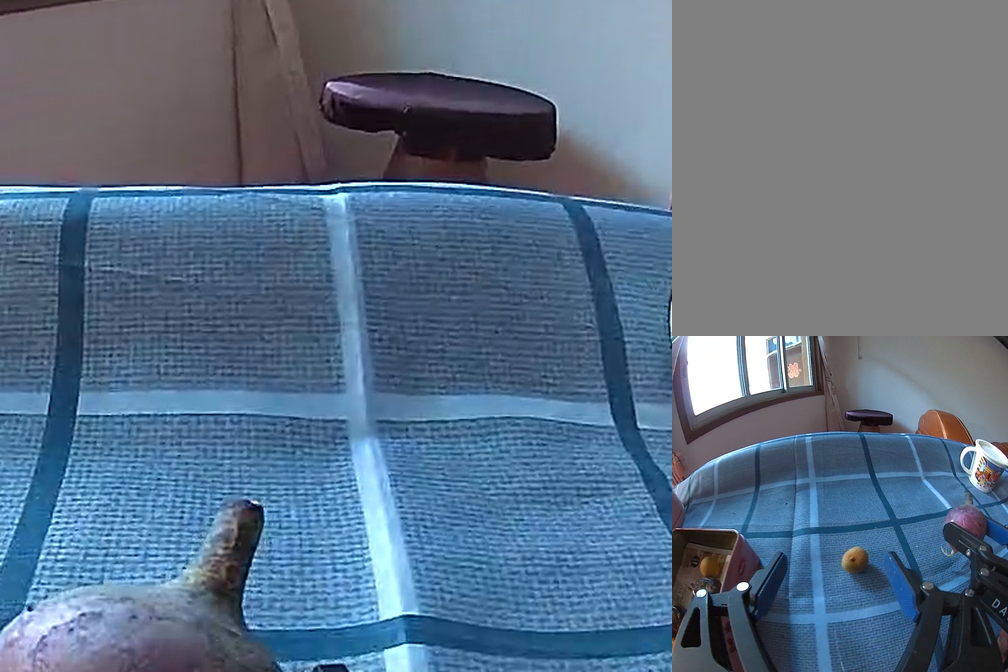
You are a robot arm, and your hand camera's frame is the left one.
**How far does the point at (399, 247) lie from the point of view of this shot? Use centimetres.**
approx. 30.3 centimetres

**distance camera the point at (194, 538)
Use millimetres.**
approx. 215 millimetres

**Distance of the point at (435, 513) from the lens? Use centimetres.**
approx. 23.2 centimetres

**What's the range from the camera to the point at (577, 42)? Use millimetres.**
approx. 2109 millimetres

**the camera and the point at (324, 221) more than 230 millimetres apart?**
yep

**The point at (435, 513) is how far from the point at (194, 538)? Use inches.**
approx. 2.8 inches

